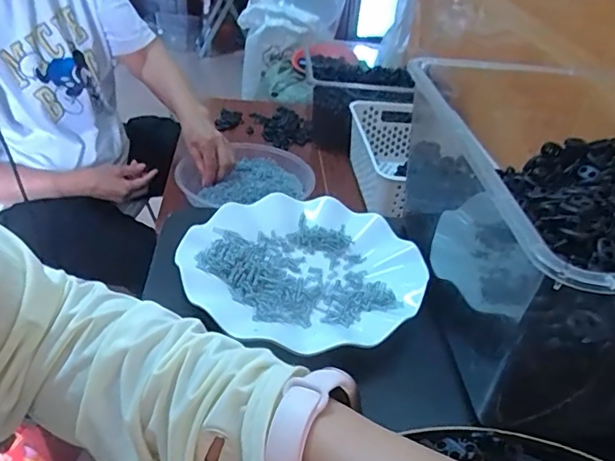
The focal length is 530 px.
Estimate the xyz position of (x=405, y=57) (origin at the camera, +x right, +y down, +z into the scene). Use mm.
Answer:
(263, -458, 1458)

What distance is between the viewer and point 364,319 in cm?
37.6

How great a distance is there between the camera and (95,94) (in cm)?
104.8

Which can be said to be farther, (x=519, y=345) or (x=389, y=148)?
(x=389, y=148)

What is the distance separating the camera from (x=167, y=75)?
104.5cm

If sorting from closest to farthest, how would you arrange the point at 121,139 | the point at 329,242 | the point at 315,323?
1. the point at 315,323
2. the point at 329,242
3. the point at 121,139

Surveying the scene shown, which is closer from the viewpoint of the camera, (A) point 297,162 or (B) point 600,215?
(B) point 600,215

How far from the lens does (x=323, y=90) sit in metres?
1.099

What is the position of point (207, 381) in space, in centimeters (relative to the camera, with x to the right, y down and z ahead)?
(-4.6, 7.0, 23.8)

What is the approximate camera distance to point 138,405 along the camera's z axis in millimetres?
246

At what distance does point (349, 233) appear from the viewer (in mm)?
463

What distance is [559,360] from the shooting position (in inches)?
10.63

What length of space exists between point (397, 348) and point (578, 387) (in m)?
0.112

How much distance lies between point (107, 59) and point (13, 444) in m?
0.765

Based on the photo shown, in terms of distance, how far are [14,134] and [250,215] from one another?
2.285 ft

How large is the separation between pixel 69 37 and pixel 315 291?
809 millimetres

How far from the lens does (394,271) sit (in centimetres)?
41.7

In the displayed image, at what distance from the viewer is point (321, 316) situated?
384 mm

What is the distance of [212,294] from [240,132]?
864 millimetres

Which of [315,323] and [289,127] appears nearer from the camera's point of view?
[315,323]

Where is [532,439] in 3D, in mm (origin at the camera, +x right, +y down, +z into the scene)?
(133, 124, 305)

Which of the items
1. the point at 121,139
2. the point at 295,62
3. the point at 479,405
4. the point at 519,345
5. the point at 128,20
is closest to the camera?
the point at 519,345

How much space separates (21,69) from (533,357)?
934 millimetres
